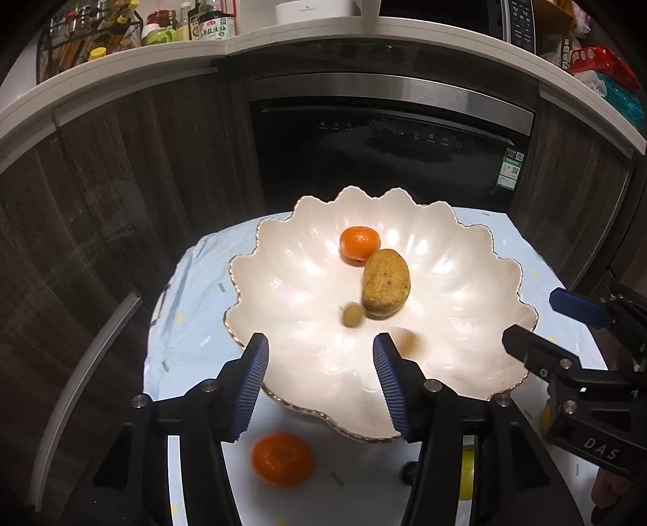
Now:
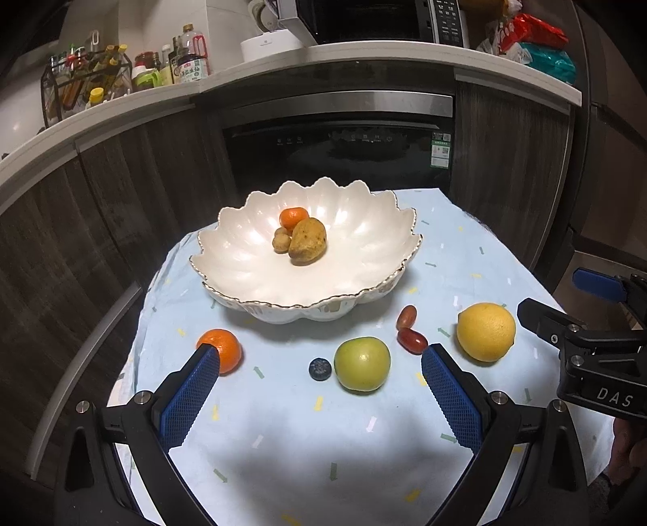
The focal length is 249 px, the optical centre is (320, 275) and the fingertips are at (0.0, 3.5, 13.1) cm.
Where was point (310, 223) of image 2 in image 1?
[392, 260]
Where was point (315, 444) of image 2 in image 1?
out of view
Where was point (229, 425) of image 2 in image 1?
out of view
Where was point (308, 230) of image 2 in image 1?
[391, 272]
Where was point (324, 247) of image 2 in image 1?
[408, 295]
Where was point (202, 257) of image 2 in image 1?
[239, 307]
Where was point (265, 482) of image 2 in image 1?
out of view
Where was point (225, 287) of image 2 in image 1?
[272, 351]
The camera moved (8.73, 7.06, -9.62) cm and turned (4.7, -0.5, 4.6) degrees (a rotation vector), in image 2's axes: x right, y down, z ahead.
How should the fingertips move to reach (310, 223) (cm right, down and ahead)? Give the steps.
Match in image 1: (392, 260)
Lens distortion: small
With the camera's turn undone = (392, 260) rotated by (-4.7, 0.5, -4.6) degrees = (394, 275)
Disparity in x = 394 − 310 = 84 px
Pixels from centre = 394 − 320 = 74 px
Depth = (focal length × move right − pixels from centre × move ahead) / disparity = (249 × 8.73 − 74 × (-9.62)) / 84 = (2173.77 − (-711.88)) / 84 = 2885.65 / 84 = 34.4 cm
Right of the camera = (x − centre x) × depth / focal length = (310 − 320) × 34.4 / 249 = -1.4 cm
Down from the camera = (y − centre y) × depth / focal length = (223 − 275) × 34.4 / 249 = -7.2 cm
From the fingertips = (right, down, depth) − fingertips = (-1.4, -7.2, 34.4) − (0.0, 3.5, 13.1) = (-1.4, -10.7, 21.3) cm
Between the fingers? no
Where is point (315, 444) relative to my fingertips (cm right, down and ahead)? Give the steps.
Match in image 1: out of view, so can't triangulate
Estimated depth ≈ 16.7 cm
Right of the camera ≈ -0.4 cm
Down from the camera ≈ 13.5 cm
From the fingertips = (right, down, depth) − fingertips = (-0.4, 13.5, 16.7) − (0.0, 3.5, 13.1) = (-0.4, 10.0, 3.6) cm
Between the fingers? no
